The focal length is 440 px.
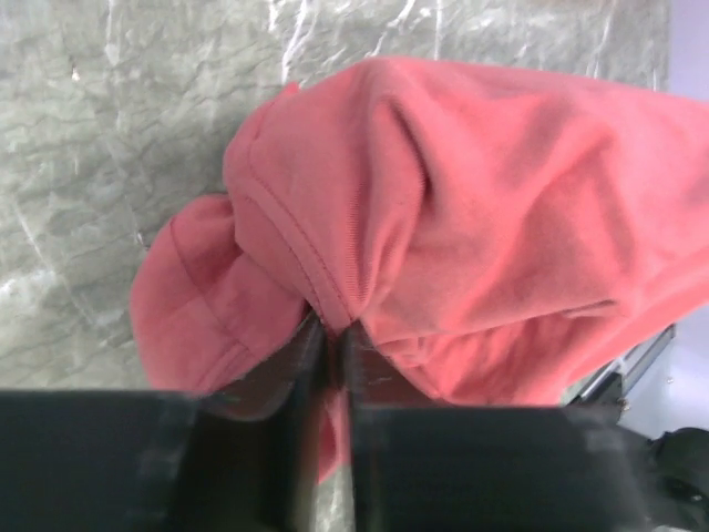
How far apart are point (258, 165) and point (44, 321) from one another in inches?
4.19

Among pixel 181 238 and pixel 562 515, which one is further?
pixel 181 238

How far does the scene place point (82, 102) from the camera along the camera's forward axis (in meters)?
0.165

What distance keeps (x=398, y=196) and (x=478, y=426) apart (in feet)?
0.355

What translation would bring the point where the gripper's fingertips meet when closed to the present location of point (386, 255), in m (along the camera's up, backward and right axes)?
(0.022, 0.008, 0.017)

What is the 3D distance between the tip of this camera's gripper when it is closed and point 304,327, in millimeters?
26

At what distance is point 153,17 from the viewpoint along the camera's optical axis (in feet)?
0.575

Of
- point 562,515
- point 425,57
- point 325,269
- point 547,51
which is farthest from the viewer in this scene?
point 547,51

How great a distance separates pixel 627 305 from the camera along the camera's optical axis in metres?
0.163

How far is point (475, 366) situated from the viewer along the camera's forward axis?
0.198m

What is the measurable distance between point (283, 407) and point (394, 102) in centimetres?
10.4

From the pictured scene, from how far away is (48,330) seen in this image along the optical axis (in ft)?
0.556

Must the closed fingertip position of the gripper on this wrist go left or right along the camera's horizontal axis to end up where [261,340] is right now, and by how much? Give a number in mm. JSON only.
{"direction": "left", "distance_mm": 25}

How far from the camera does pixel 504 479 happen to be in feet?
0.098

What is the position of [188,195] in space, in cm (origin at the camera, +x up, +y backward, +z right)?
(3.3, -19.4, -7.4)

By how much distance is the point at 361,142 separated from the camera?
0.142m

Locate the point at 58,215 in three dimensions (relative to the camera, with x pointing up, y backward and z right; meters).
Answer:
(0.021, -0.166, -0.114)

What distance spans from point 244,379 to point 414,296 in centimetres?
7.6

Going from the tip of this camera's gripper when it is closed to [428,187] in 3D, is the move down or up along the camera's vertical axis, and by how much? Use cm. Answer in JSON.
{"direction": "up", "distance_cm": 4.4}

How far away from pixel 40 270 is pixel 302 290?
107 millimetres

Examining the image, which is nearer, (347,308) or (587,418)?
(587,418)

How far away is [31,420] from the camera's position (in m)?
0.033

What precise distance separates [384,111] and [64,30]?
12.5 centimetres

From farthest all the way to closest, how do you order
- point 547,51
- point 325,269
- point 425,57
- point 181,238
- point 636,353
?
point 636,353 > point 547,51 > point 425,57 > point 181,238 > point 325,269

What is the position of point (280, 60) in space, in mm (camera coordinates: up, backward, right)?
(102, -211, -35)

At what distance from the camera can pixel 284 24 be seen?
21.0 centimetres

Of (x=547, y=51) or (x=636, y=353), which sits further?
(x=636, y=353)
